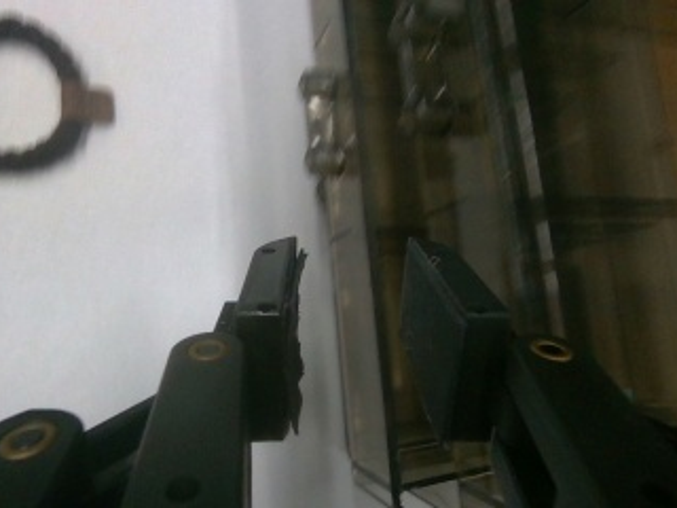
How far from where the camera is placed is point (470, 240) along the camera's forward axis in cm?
9.8

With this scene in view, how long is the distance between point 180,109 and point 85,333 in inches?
3.75

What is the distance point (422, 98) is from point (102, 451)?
10.5 cm

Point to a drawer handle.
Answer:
[320,117]

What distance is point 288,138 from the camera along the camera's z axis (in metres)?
0.20

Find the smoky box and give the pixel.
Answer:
(601, 212)

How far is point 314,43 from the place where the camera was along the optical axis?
0.697 ft

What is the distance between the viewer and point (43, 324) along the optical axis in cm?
15.3

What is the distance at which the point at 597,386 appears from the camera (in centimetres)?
6.5

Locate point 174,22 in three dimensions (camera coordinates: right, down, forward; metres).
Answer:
(-0.070, -0.098, 0.189)

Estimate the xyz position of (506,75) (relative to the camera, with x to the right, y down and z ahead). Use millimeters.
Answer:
(40, -43, 113)

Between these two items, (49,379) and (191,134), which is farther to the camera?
(191,134)

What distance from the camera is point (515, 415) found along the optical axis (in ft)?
0.24

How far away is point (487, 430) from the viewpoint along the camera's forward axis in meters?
0.08

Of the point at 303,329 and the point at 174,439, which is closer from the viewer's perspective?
the point at 174,439

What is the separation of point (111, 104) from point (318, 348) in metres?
0.13

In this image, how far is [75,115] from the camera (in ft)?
0.54

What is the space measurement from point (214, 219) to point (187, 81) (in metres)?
0.06

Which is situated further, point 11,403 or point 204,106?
point 204,106
